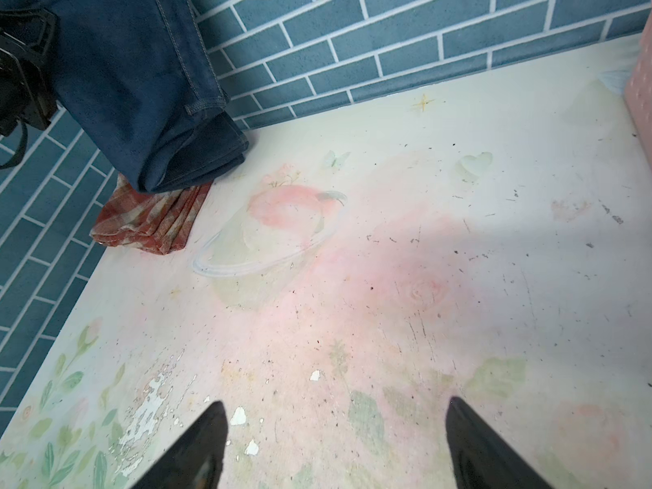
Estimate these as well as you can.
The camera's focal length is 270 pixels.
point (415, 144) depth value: 378 mm.
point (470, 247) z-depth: 283 mm.
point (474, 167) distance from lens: 324 mm.
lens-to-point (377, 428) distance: 243 mm.
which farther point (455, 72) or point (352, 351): Point (455, 72).
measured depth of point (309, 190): 424 mm.
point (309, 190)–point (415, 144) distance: 162 mm.
